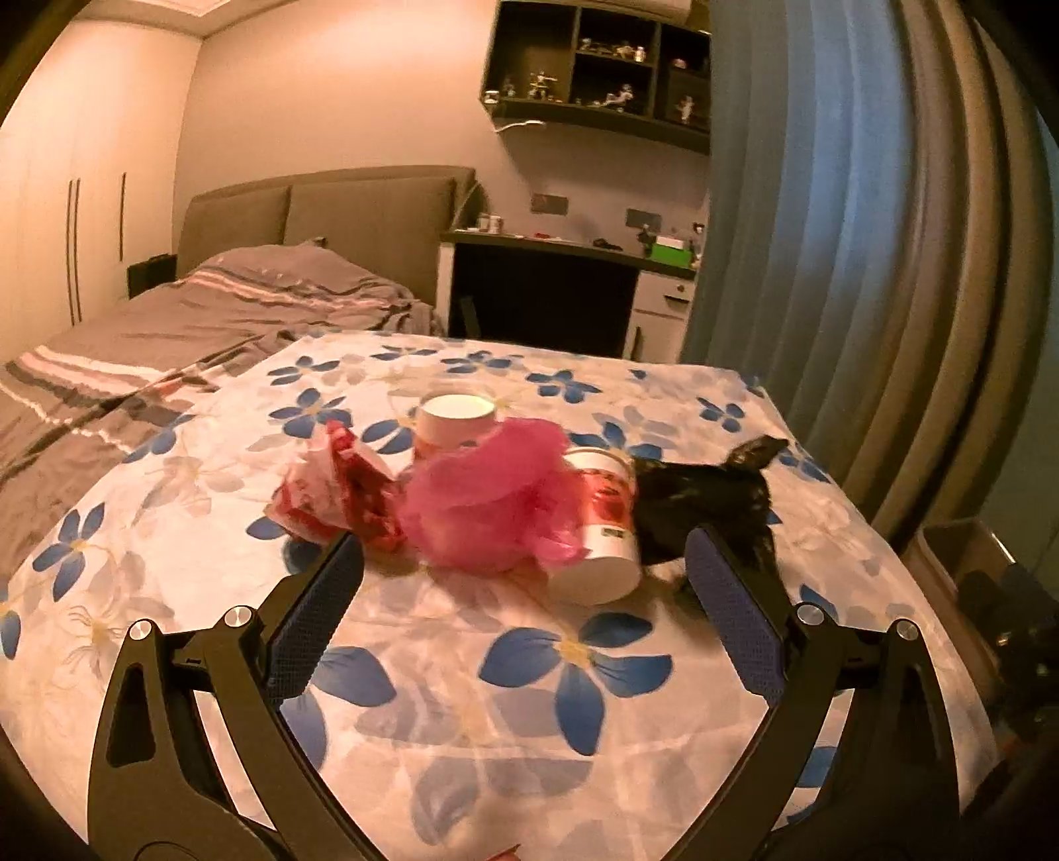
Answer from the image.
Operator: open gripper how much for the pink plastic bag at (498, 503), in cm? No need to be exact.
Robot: around 10 centimeters
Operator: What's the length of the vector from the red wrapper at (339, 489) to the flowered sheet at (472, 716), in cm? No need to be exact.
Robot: around 14 centimeters
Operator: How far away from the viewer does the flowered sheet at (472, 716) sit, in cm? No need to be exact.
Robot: around 15 centimeters
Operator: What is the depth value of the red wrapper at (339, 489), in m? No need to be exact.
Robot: around 0.21 meters
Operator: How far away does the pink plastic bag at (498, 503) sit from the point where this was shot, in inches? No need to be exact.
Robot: around 8 inches
